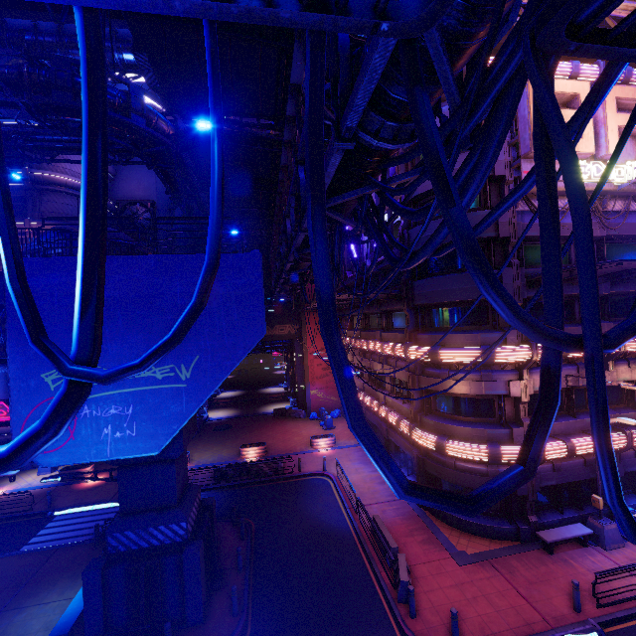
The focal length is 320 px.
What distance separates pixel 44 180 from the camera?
2989cm

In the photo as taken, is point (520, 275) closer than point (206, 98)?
No

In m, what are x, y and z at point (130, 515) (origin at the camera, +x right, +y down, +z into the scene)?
(-7.32, 7.71, 12.42)

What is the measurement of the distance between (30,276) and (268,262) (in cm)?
3014

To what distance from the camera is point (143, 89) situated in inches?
634

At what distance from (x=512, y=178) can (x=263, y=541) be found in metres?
22.2

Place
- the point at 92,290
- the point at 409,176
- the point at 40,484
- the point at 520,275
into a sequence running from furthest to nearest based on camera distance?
the point at 40,484, the point at 520,275, the point at 409,176, the point at 92,290

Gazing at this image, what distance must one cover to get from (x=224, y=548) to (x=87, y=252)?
19350 millimetres

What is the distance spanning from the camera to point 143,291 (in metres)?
9.76

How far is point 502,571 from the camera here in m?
13.5

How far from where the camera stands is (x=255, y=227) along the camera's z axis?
25531 mm

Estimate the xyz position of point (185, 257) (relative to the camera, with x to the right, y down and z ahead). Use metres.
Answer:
(-4.17, -1.89, 10.00)

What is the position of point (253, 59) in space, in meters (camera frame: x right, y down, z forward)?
(-1.91, -7.71, 9.48)

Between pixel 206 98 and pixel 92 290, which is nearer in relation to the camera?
pixel 92 290

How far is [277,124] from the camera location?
12016mm

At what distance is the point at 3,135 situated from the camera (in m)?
20.4

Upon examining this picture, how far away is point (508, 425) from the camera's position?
1560cm

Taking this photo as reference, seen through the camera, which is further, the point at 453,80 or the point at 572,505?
the point at 572,505

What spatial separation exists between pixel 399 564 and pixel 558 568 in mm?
6893

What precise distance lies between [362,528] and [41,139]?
102 ft

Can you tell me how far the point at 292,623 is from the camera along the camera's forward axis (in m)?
12.0

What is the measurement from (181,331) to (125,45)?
174ft

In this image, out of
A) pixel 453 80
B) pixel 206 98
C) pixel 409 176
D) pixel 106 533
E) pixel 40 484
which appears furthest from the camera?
pixel 40 484
